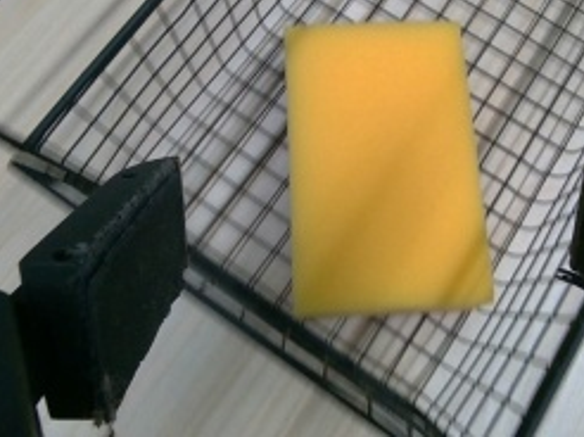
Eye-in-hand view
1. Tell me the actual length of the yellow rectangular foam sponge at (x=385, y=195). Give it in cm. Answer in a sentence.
The length of the yellow rectangular foam sponge at (x=385, y=195) is about 10.4 cm.
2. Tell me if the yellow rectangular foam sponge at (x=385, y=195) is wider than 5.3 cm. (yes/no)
yes
